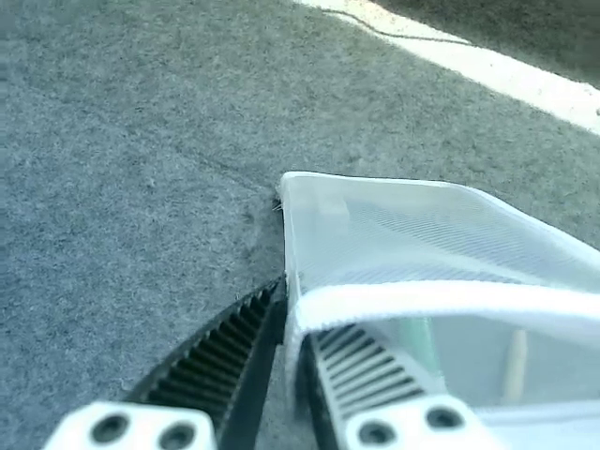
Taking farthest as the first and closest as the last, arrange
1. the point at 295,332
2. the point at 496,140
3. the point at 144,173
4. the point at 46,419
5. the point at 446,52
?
the point at 446,52 → the point at 496,140 → the point at 144,173 → the point at 46,419 → the point at 295,332

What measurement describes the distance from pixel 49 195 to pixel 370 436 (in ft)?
0.955

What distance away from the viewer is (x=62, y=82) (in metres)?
0.320

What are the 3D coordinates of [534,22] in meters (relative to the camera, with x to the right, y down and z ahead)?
(0.199, -0.173, 0.359)

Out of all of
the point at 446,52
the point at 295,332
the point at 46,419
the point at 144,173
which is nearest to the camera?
the point at 295,332

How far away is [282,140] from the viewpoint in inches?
12.29

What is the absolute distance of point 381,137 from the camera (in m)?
0.316

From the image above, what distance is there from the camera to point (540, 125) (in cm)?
32.6

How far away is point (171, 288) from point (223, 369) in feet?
0.627

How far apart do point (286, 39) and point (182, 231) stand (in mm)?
177

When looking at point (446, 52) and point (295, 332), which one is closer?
point (295, 332)

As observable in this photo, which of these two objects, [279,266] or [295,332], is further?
[279,266]

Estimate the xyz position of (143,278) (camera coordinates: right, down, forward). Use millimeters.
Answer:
(-101, 35, 275)

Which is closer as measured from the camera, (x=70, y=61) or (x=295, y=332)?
(x=295, y=332)

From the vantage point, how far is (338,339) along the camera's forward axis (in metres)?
0.105

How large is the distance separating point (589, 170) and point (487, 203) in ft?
0.302

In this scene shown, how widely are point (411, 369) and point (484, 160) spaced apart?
26.0cm

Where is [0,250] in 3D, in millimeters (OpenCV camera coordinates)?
(-196, 17, 278)

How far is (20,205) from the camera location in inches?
11.34

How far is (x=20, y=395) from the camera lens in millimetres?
250

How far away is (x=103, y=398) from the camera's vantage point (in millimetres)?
251

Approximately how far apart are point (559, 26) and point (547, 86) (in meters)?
0.066

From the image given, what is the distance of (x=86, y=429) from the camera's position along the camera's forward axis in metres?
0.070
